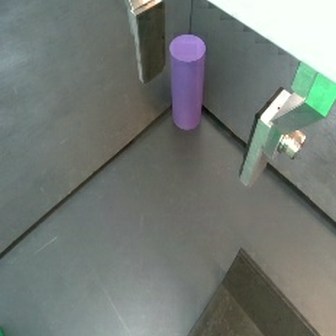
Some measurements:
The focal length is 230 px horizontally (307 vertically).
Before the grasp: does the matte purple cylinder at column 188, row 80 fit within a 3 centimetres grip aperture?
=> no
